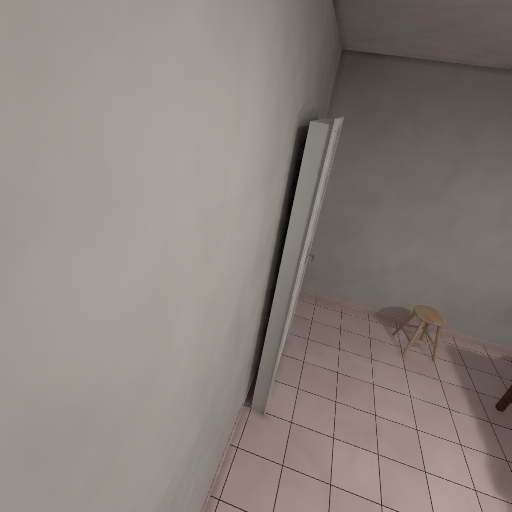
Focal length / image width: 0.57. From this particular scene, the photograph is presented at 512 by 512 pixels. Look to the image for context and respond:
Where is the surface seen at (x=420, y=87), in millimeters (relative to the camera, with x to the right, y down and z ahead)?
(1404, -1439, 2558)

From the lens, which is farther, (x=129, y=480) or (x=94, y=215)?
(x=129, y=480)

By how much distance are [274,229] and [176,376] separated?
3.266ft

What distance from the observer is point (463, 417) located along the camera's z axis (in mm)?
2484

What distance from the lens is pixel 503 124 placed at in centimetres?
250.3

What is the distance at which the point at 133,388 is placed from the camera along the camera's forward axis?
0.516 meters

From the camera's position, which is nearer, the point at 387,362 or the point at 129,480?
the point at 129,480

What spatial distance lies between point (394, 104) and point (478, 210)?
1269 millimetres

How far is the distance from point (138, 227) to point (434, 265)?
3.407 meters

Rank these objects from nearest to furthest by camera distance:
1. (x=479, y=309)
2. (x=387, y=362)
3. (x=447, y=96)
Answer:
(x=447, y=96) < (x=387, y=362) < (x=479, y=309)

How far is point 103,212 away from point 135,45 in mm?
183

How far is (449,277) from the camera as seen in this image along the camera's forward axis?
123.98 inches

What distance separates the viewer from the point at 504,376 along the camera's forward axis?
2.976 m

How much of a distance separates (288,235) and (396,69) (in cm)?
203.3

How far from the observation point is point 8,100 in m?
0.218

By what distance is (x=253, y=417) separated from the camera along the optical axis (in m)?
2.224

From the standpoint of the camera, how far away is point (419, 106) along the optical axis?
2.615 meters

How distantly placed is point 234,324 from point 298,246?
2.017 ft

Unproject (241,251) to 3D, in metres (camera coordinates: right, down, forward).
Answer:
(-0.049, -0.015, 1.003)

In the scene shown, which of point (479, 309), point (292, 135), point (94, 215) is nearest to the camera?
point (94, 215)

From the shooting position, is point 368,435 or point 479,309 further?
point 479,309

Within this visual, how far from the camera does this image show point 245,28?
0.579 metres

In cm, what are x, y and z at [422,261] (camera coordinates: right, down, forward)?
(175.6, 5.8, 316.0)
